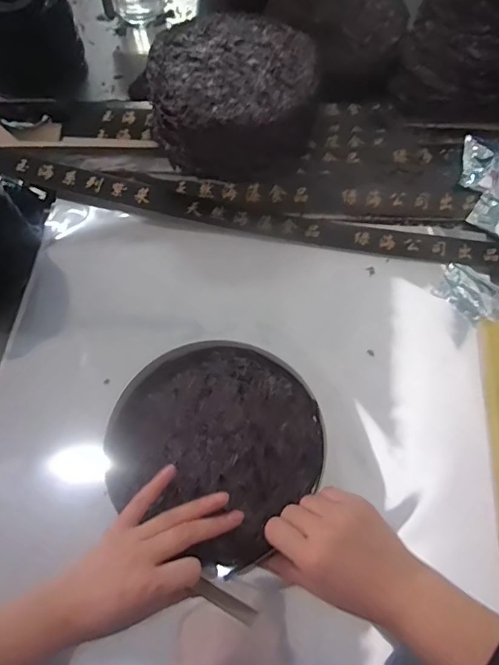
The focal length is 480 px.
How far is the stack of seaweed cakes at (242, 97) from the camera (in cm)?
61.4
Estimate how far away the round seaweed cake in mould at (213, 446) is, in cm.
46.3
